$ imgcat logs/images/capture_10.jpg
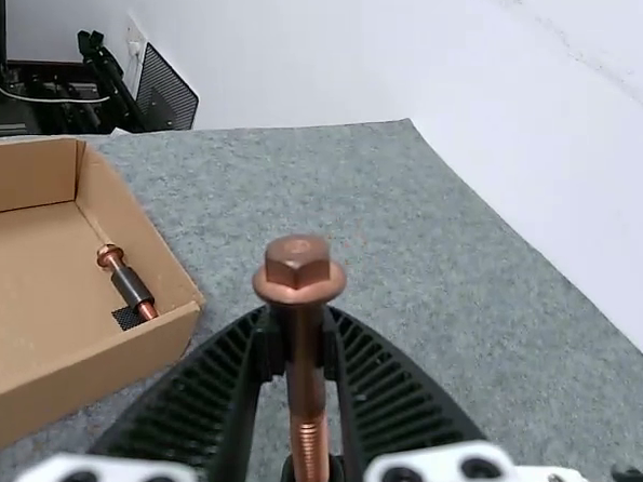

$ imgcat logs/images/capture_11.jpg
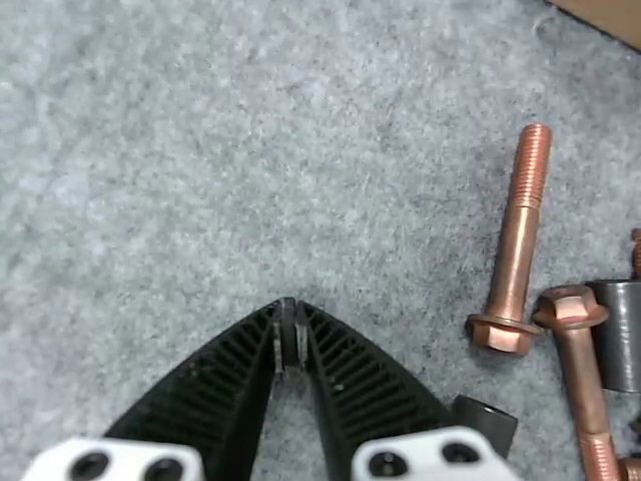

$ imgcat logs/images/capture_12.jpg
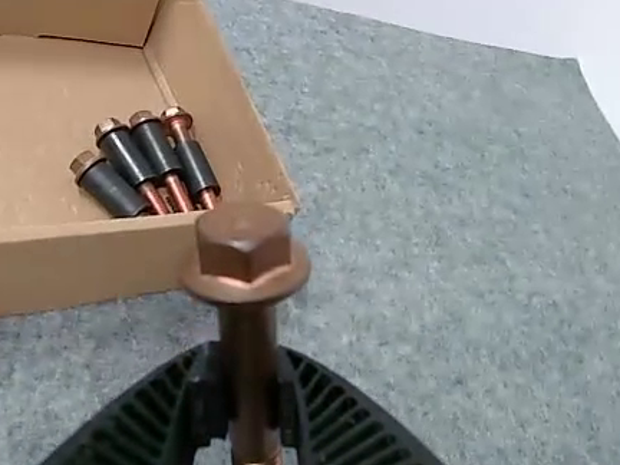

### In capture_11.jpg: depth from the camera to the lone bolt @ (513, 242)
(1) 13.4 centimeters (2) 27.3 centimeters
1

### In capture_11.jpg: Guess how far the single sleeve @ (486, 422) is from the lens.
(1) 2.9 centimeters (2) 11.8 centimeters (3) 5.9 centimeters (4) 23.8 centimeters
2

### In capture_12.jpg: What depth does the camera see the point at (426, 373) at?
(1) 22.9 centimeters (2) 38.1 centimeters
2

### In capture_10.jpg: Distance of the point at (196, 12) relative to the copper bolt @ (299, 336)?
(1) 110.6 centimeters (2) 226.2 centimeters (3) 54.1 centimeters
1

